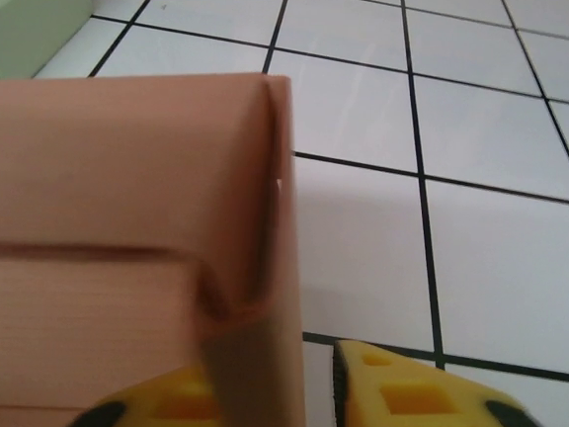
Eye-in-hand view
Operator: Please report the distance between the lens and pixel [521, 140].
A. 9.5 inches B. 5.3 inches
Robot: A
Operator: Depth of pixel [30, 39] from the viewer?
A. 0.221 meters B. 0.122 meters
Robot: A
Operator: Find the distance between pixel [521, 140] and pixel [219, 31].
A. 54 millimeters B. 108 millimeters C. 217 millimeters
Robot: C
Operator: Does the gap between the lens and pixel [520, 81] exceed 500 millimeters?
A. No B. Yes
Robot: A
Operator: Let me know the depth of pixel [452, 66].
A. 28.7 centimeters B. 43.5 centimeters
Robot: A
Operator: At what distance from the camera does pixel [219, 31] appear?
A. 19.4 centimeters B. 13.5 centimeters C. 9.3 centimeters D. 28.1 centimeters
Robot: D
